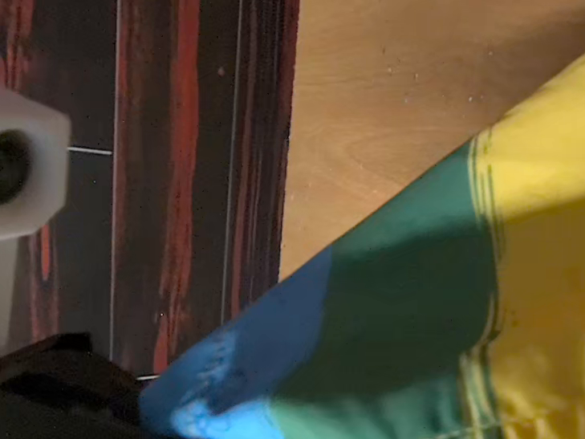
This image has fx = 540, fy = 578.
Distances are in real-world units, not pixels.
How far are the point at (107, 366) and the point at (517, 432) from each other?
0.128 m.

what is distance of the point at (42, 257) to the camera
0.605 m.

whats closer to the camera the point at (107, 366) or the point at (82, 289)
The point at (107, 366).

